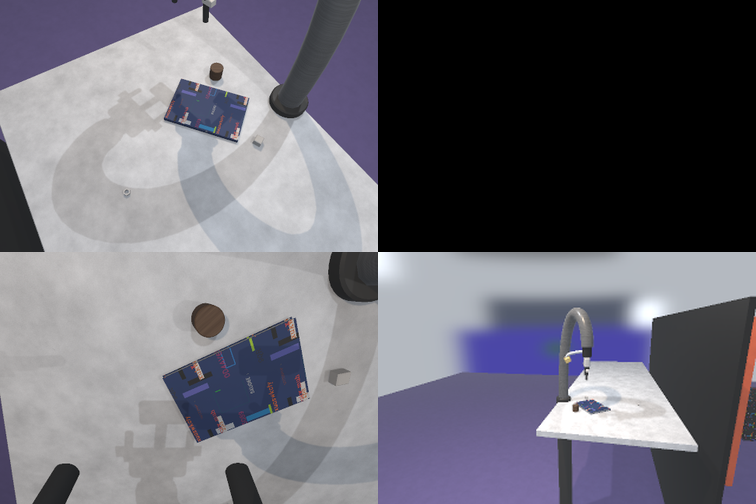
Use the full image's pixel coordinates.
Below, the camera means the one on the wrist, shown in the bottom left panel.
From the fingertips, how far forward (along the gripper axis) is the book? Roughly is fine. Say it as you would aloud.
one hundred eighty-five millimetres

Aligning with the cylinder. Lateral correction? Vertical correction? Roughly is fine. Say it as you would aloud.
right by forty-seven millimetres / up by forty-three millimetres

Find: distance between gripper tips and the block. Roughly is fine. Say it as you would aloud.
two hundred ninety-six millimetres

distance left right from fingers to the book? Roughly is fine. Say it as you would aloud.
right by one hundred one millimetres

Would the cylinder remain out ahead of the end effector after it moves 68 millimetres forward? Answer yes or no.
yes

